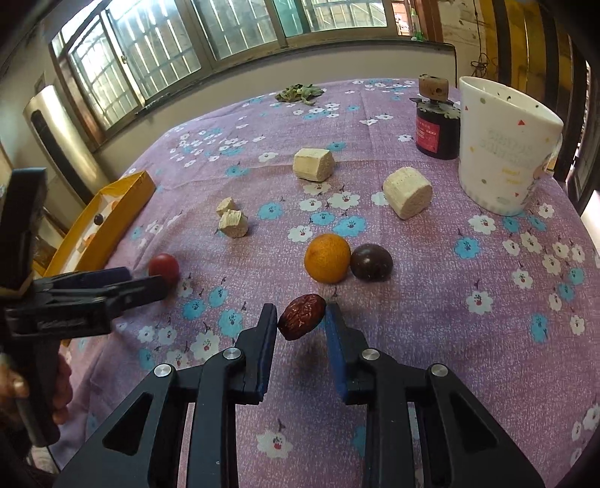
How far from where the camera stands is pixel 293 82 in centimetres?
99.3

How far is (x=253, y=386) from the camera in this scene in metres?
0.064

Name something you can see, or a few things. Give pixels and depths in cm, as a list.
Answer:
- wrinkled brown date (302, 316): 11.9 cm

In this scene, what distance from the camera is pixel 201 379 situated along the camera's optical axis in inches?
2.38

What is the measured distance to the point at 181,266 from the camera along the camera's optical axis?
200 mm

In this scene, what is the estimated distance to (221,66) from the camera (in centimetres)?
100.9

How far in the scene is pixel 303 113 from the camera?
1.220ft

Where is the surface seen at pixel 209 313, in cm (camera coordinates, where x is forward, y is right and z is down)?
(16.3, -6.8, 4.8)

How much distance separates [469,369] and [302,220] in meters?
0.171

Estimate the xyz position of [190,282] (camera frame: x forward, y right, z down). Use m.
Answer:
(0.186, -0.095, 0.028)

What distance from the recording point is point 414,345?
0.114 m

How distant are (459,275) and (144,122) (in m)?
1.862

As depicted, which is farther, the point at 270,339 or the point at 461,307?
the point at 461,307

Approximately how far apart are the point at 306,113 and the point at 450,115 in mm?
269

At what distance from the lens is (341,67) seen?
0.888 meters

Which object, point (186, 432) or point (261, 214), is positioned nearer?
point (186, 432)

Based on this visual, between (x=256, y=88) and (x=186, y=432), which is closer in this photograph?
(x=186, y=432)

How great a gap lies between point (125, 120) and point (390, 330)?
2145 millimetres
